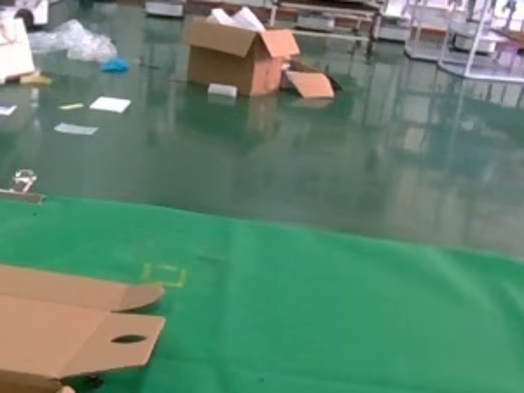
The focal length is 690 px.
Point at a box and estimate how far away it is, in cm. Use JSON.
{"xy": [241, 58], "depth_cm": 400.1}
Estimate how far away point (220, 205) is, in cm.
276.6
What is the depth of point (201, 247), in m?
0.674
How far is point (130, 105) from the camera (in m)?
3.752
